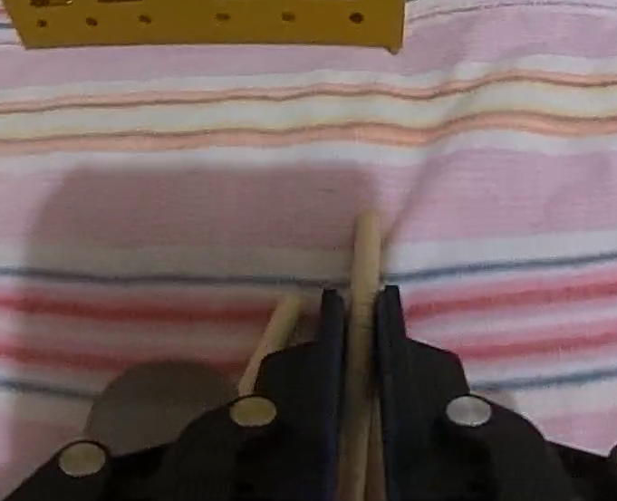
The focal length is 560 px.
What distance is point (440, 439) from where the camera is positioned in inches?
3.01

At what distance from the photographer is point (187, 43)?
183 millimetres

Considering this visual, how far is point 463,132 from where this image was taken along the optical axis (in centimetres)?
15.0

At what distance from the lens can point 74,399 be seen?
0.121 metres

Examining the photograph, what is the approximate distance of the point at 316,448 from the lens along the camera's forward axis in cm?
7.6

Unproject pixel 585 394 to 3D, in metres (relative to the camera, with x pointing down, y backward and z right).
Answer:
(0.035, -0.112, 0.061)

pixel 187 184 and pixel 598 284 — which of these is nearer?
pixel 598 284

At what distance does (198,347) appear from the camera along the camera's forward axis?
0.125 meters

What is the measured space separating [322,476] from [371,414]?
4.5 centimetres

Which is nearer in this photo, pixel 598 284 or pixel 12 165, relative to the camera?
pixel 598 284

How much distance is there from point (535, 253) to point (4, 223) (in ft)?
0.478

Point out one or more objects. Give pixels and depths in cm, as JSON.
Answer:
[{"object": "wooden chopstick", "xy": [363, 262], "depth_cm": 13.0}]

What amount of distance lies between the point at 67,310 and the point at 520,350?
109 mm

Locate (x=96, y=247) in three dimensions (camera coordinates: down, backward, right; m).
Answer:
(0.001, -0.140, -0.056)

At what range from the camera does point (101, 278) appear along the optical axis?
0.136 m

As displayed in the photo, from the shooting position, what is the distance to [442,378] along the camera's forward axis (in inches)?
3.52

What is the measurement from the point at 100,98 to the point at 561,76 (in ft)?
0.492

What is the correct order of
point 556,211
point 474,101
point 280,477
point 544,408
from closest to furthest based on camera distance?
point 280,477, point 544,408, point 556,211, point 474,101
